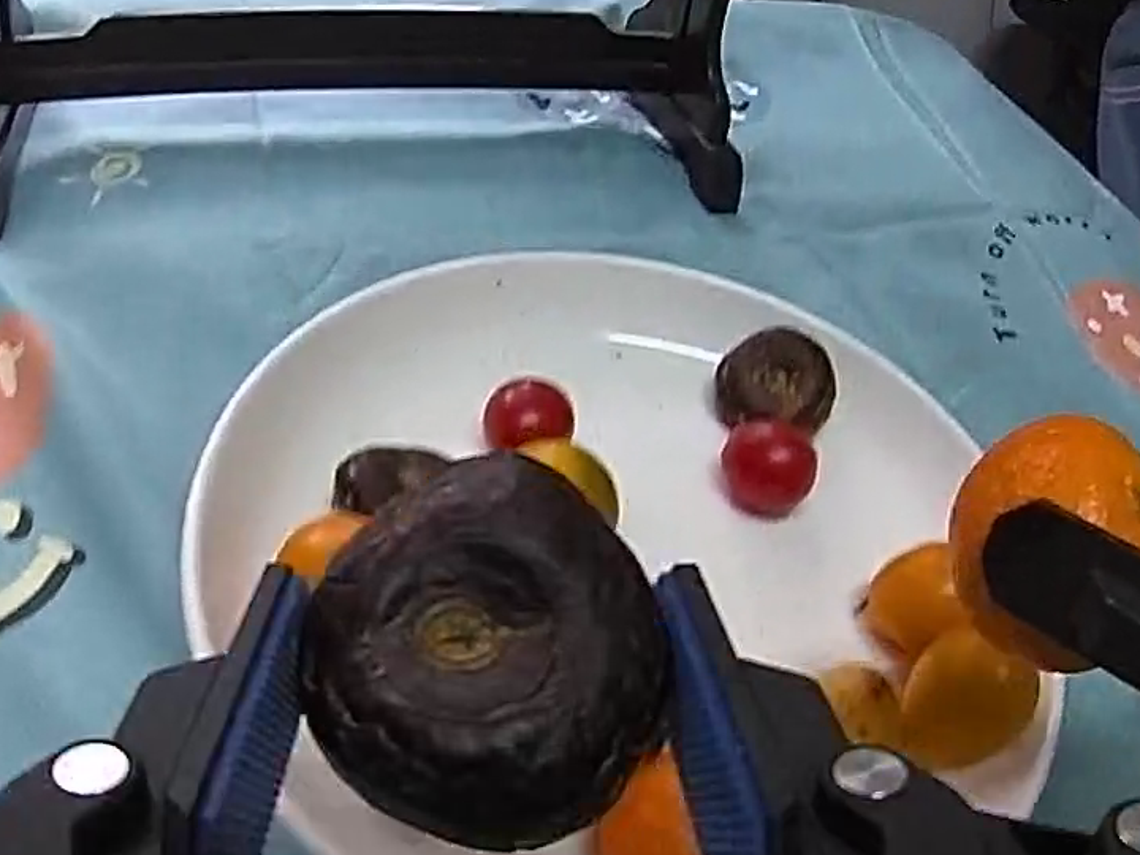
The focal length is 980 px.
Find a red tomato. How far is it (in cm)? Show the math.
Position in the image: (771, 466)
Edges: (768, 418), (768, 516)
Span in the image = 516 − 418 = 98 px
Real span ≈ 3.2 cm
Distance from the camera = focal length × real span / span in the image = 980 × 3.2 / 98 = 32.0 cm
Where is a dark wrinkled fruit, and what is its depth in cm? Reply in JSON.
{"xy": [480, 645], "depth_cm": 10.5}
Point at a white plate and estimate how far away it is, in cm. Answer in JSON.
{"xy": [401, 358], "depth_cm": 32.2}
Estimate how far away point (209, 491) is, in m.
0.250
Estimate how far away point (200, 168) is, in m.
0.419
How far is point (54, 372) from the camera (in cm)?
30.7
